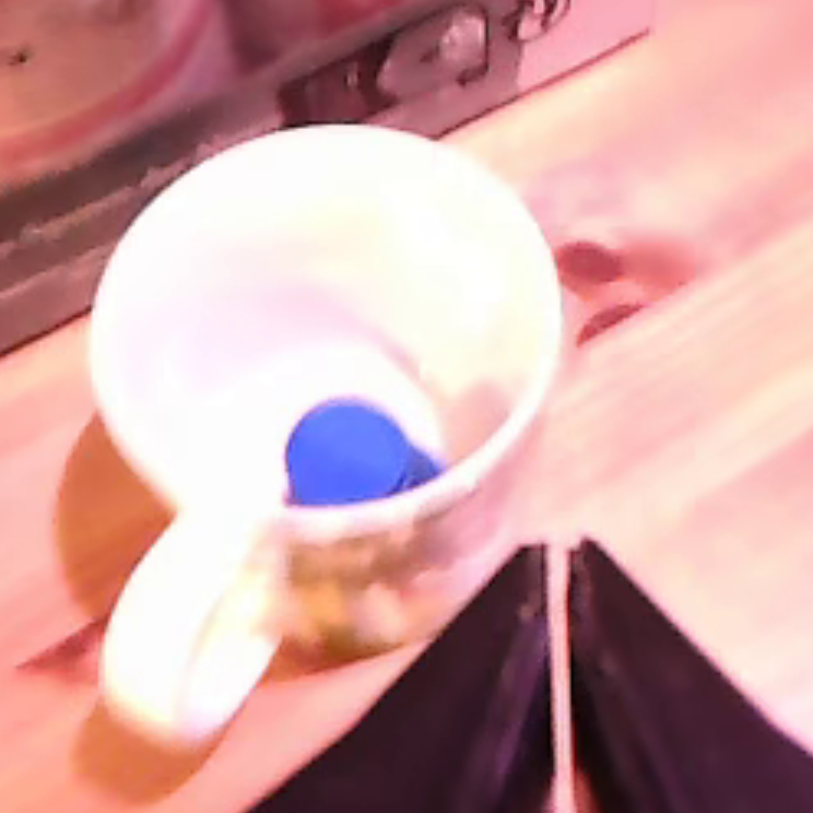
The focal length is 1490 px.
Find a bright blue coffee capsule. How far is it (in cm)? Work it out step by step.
Pixel: (349, 454)
Edges: (285, 464), (407, 439)
Apparent span = sqrt((407 - 285)^2 + (464 - 439)^2) = 125 px
True span: about 2.3 cm
Distance from the camera = focal length * true span / apparent span = 1490 * 2.3 / 125 = 27.4 cm
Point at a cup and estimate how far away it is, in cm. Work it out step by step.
Pixel: (336, 263)
Edges: (317, 125), (338, 653)
Apparent span = sqrt((338 - 317)^2 + (653 - 125)^2) = 528 px
True span: about 10.5 cm
Distance from the camera = focal length * true span / apparent span = 1490 * 10.5 / 528 = 29.6 cm
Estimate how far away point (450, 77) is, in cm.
36.2
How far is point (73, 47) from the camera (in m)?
0.290
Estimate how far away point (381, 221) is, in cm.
29.6
